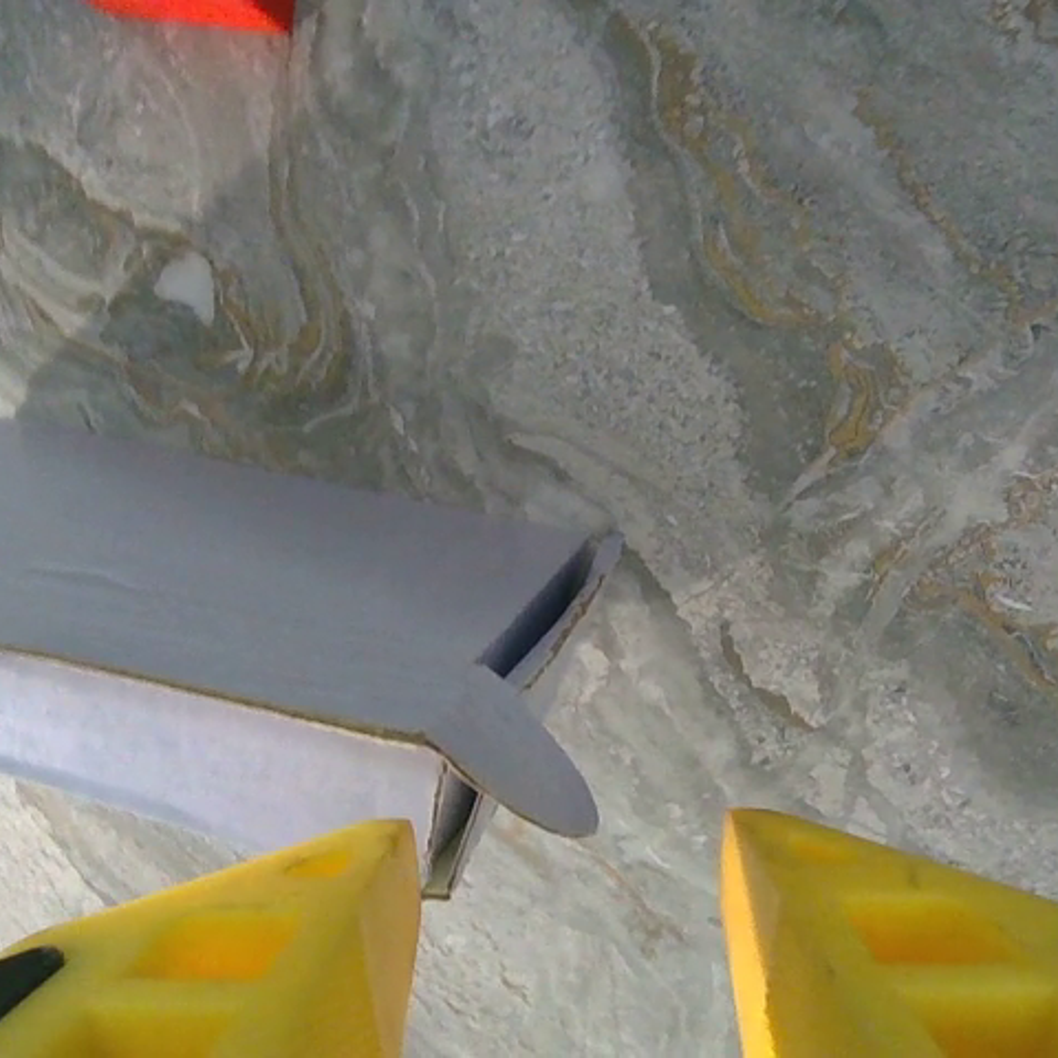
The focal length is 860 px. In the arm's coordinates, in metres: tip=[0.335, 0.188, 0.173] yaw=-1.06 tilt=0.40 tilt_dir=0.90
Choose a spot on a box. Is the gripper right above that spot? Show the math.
Box: pixel (256, 660)
Going straight down, the gripper lands at: (652, 613)
Error right in the picture ~ -0.047 m
Error up in the picture ~ 0.016 m, after correcting for the viewing angle (in raw pixels, the point is below the landing spot)
Picture right, in the arm's axes = (cos(yaw), sin(yaw)) = (cos(-1.06), sin(-1.06)) = (0.489, -0.872)
Picture up, in the arm's axes = (-sin(yaw), cos(yaw)) = (0.872, 0.489)
Move = error right * picture right + error up * picture up = -0.047 * (0.489, -0.872) + 0.016 * (0.872, 0.489) = (-0.009, 0.049) m
Target = tip + move = (0.335, 0.188) + (-0.009, 0.049) = (0.326, 0.237) m
Length of the move = sqrt((-0.009)**2 + 0.049**2) = 0.050 m
Lined up (within 0.02 m)? 0.050 >= 0.02, so no
